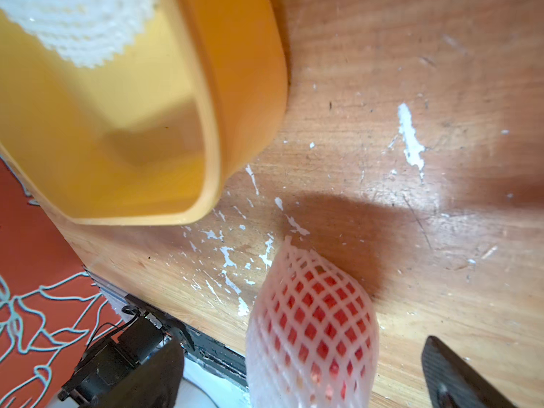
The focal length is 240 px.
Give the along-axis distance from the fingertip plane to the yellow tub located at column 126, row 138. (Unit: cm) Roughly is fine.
16 centimeters from the fingertips.
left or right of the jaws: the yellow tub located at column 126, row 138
Confirmed: left.
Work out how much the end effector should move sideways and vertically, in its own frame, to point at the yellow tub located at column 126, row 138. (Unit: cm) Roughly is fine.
Move the gripper 16 centimeters left and 4 centimeters up.
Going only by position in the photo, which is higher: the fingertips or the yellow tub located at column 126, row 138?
In the photo, the yellow tub located at column 126, row 138 appears higher than the fingertips.
